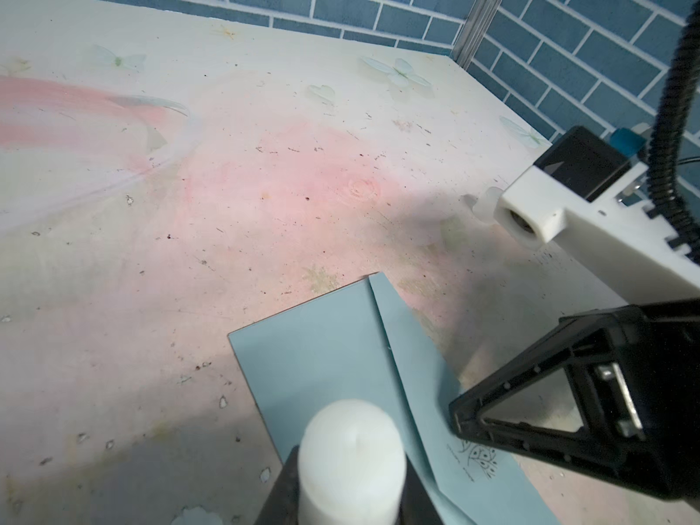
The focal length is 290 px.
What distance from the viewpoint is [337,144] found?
302 mm

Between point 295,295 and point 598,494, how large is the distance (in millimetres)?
210

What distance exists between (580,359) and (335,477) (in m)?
0.113

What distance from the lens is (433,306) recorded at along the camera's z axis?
0.211m

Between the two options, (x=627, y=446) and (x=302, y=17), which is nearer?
(x=627, y=446)

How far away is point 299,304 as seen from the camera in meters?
0.178

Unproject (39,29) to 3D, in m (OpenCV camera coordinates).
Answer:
(-0.266, -0.185, 0.263)

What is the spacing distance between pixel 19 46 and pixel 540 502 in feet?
1.538

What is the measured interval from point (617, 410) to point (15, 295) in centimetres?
26.5

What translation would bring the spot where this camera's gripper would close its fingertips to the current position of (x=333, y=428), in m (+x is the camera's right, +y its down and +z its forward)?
(-0.002, -0.019, -0.018)

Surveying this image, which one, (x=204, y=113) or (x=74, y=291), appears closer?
(x=74, y=291)

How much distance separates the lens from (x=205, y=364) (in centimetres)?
14.2

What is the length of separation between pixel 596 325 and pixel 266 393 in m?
0.147

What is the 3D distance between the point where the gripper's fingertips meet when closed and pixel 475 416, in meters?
0.086

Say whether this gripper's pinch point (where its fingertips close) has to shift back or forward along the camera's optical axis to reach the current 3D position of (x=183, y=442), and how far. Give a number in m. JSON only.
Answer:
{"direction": "forward", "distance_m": 0.030}

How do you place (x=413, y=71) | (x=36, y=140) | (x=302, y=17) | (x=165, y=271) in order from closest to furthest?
(x=165, y=271), (x=36, y=140), (x=302, y=17), (x=413, y=71)

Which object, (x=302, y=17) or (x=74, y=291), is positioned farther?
(x=302, y=17)

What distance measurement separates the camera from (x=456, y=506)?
0.135 meters

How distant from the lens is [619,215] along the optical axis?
0.437 feet

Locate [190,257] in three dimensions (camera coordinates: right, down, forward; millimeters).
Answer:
(-96, -2, 175)

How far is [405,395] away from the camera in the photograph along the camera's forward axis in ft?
0.534

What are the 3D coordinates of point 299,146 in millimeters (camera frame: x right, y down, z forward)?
(-47, -98, 279)

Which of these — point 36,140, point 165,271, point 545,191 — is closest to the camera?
point 545,191

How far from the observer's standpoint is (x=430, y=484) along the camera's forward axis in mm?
138

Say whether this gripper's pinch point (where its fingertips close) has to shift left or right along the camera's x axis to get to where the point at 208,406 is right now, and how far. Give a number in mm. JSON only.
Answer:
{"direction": "left", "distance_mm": 63}

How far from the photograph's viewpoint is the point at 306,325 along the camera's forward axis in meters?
0.171

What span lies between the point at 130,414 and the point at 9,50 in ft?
0.967
